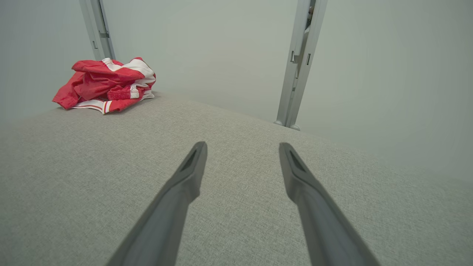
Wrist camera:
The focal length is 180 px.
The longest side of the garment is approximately 0.232 m.
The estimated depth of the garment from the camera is 0.426 m.
